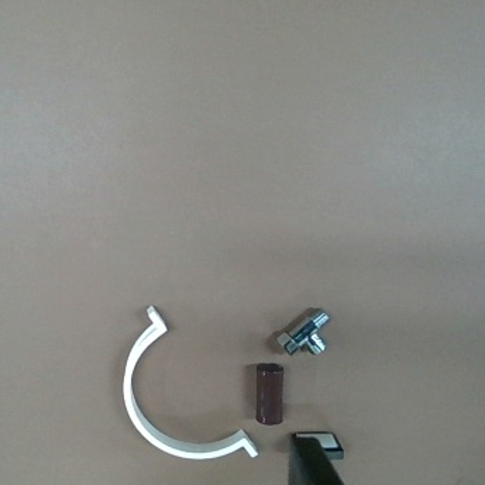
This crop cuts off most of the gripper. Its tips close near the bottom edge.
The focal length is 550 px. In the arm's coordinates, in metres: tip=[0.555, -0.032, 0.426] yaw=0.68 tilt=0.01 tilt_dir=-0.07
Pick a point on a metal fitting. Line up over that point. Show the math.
Metal fitting: at (303, 339)
Spot straight below the gripper: (151, 282)
Error right in the image ~ 0.162 m
Error up in the image ~ -0.063 m
Image right, in the arm's axes = (cos(yaw), sin(yaw)) = (cos(0.68), sin(0.68)) = (0.778, 0.629)
Image up, in the arm's axes = (-sin(yaw), cos(yaw)) = (-0.629, 0.778)
Move = error right * image right + error up * image up = 0.162 * (0.778, 0.629) + (-0.063) * (-0.629, 0.778) = (0.166, 0.053) m
Target = tip + move = (0.555, -0.032) + (0.166, 0.053) = (0.721, 0.021) m
Length of the move = sqrt(0.166**2 + 0.053**2) = 0.174 m
Lined up before moving (within 0.02 m)? 0.174 >= 0.02, so no
